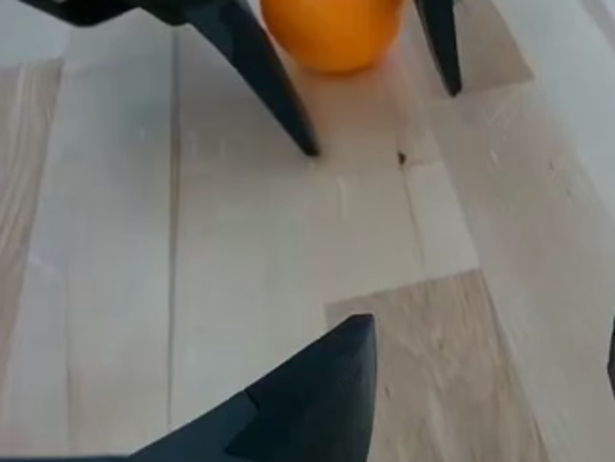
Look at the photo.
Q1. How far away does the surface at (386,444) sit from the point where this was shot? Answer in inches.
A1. 6.0

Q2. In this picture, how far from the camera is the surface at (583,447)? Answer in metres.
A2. 0.141

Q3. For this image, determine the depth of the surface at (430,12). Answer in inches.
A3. 7.6

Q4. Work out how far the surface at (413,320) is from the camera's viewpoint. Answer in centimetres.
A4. 17.2

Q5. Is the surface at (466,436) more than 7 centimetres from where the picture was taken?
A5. yes

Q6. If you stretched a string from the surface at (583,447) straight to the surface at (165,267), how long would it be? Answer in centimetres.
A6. 13.3

